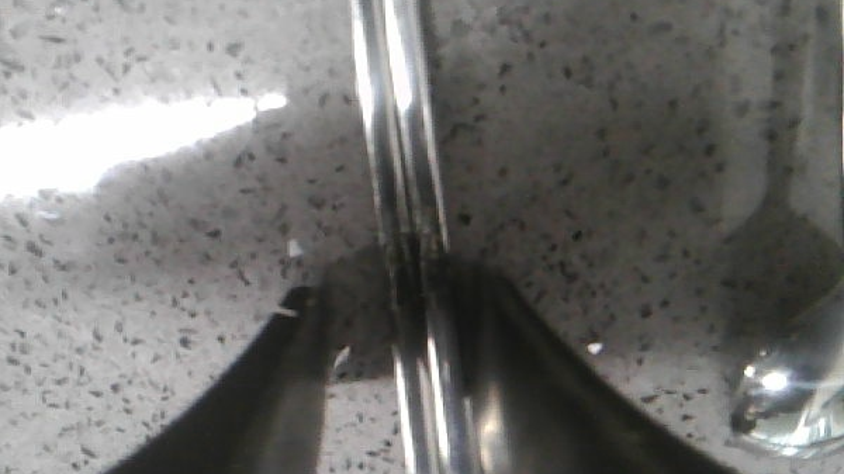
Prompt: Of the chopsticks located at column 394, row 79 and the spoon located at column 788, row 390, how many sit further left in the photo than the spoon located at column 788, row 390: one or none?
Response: One.

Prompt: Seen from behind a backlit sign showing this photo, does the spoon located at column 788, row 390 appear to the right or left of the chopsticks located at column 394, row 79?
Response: Left.

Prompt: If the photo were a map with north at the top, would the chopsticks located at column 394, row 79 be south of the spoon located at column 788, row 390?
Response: No.

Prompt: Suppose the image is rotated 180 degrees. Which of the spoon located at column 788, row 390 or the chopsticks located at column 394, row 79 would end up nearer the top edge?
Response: The spoon.

